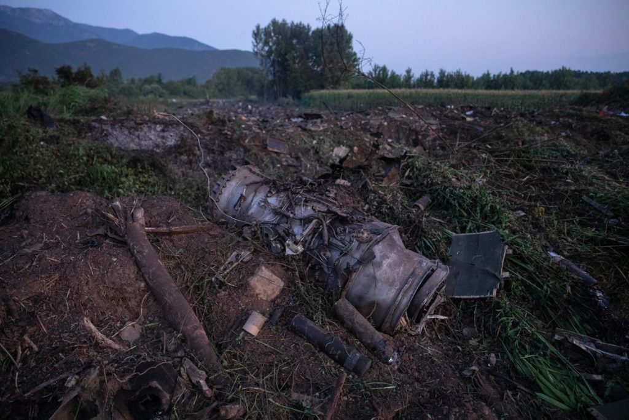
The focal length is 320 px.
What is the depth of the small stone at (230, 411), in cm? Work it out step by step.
Endpoints: (219, 411), (245, 411)
Real span ≈ 17.8 cm
Span in pixels = 245 − 219 = 26 px
Distance from the camera = focal length × real span ÷ span in pixels = 320 × 17.8 ÷ 26 = 219.1 cm
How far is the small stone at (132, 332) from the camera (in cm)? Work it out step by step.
Endpoints: (119, 332), (141, 332)
Real span ≈ 18.0 cm
Span in pixels = 141 − 119 = 22 px
Distance from the camera = focal length × real span ÷ span in pixels = 320 × 18.0 ÷ 22 = 261.8 cm
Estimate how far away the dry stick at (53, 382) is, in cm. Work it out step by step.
Endpoints: (23, 396), (78, 370)
Real span ≈ 40.1 cm
Span in pixels = √((78 − 23)² + (396 − 370)²) = 61 px
Distance from the camera = focal length × real span ÷ span in pixels = 320 × 40.1 ÷ 61 = 210.4 cm
